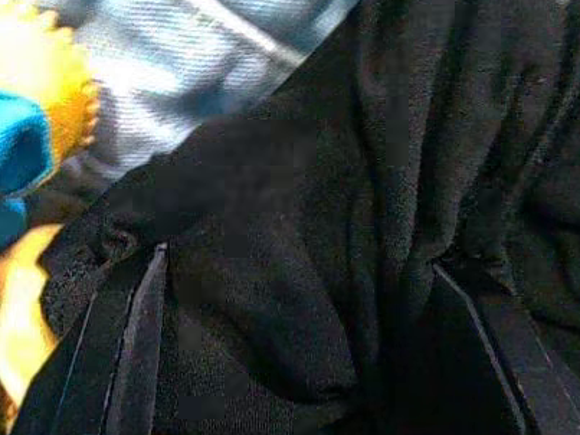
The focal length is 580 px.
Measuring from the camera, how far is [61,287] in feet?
0.32

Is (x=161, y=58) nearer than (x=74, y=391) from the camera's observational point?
No

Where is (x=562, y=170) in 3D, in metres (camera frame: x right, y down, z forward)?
(0.050, -0.009, 0.114)

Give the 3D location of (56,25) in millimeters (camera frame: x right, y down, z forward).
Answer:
(-43, -35, 102)

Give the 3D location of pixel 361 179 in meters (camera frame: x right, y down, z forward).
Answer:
(0.012, -0.007, 0.102)

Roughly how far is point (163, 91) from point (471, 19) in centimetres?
5.7

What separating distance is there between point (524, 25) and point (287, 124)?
43 mm

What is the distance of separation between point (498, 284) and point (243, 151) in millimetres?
46

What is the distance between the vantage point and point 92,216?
0.11 meters

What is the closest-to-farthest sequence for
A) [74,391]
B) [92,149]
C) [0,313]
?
1. [74,391]
2. [0,313]
3. [92,149]

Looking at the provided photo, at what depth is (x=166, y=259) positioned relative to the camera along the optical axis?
105 mm

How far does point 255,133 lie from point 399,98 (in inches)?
0.98

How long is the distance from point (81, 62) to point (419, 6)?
0.193ft

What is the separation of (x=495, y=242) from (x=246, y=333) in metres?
0.05

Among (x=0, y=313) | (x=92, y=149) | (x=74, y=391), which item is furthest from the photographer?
(x=92, y=149)

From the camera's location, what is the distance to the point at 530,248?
0.389 feet

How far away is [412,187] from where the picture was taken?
0.10m

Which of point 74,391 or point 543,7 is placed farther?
point 543,7

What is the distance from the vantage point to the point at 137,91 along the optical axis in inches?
4.38

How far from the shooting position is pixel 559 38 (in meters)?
0.10

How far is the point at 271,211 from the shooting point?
102 mm

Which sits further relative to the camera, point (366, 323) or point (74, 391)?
point (366, 323)

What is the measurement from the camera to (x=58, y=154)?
101 mm
